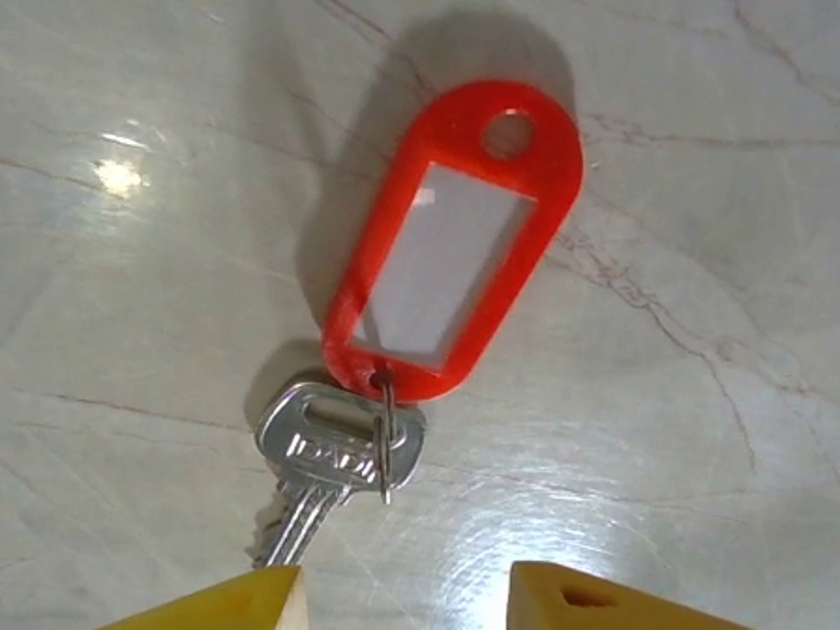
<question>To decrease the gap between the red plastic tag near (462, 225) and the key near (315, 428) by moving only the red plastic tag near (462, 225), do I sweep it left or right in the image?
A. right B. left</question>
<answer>B</answer>
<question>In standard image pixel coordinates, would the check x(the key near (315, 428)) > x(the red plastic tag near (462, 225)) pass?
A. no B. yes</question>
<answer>A</answer>
